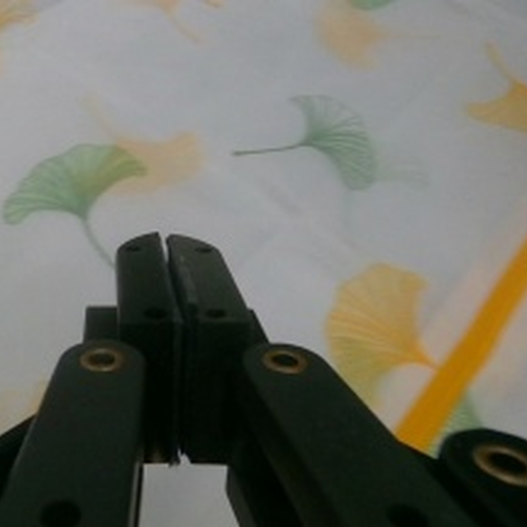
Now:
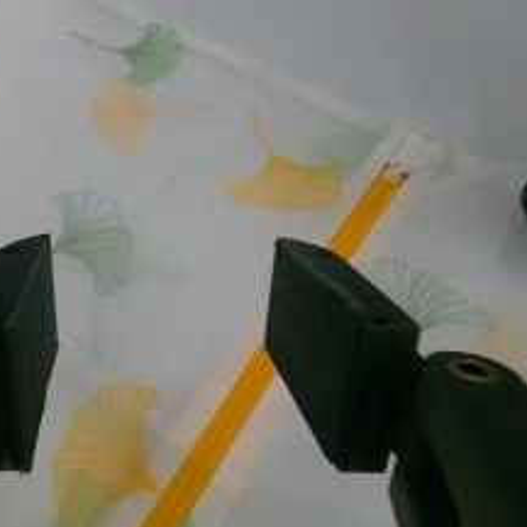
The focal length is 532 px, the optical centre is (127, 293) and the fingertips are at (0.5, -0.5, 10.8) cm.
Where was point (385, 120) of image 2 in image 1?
out of view
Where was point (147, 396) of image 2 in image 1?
[413, 281]
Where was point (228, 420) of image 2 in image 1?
[493, 313]
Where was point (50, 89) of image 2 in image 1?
[272, 5]
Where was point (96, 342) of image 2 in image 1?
[349, 230]
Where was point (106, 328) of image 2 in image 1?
[357, 218]
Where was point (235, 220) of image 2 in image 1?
[480, 138]
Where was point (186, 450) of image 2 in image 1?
[455, 333]
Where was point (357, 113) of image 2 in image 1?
out of view
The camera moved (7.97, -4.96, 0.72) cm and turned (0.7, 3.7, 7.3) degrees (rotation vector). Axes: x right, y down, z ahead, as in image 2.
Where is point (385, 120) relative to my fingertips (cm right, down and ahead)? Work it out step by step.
Match in image 1: out of view, so can't triangulate
Depth by eye ≈ 26.5 cm
Right of the camera ≈ 13.0 cm
Down from the camera ≈ -8.7 cm
From the fingertips = (right, down, depth) − fingertips = (13.0, -8.7, 26.5) − (0.5, -0.5, 10.8) = (12.5, -8.2, 15.7) cm
Would closing now pinch that exact spot? no
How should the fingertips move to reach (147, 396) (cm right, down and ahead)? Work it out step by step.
Match in image 1: (413, 281)
Lens distortion: small
With the camera's turn undone = (413, 281) rotated by (-0.7, -3.7, -7.3) degrees = (367, 255)
Disparity in x = 367 − 147 = 220 px
Pixels from centre = 367 − 127 = 240 px
Depth = (focal length × move right − pixels from centre × move ahead) / disparity = (532 × 7.97 − 240 × 0.72) / 220 = (4240.04 − 172.8) / 220 = 4067.24 / 220 = 18.5 cm
Right of the camera = (x − centre x) × depth / focal length = (147 − 127) × 18.5 / 532 = 0.7 cm
Down from the camera = (y − centre y) × depth / focal length = (396 − 293) × 18.5 / 532 = 3.6 cm
From the fingertips = (right, down, depth) − fingertips = (0.7, 3.6, 18.5) − (0.5, -0.5, 10.8) = (0.2, 4.1, 7.7) cm
Would closing now pinch that exact spot? no
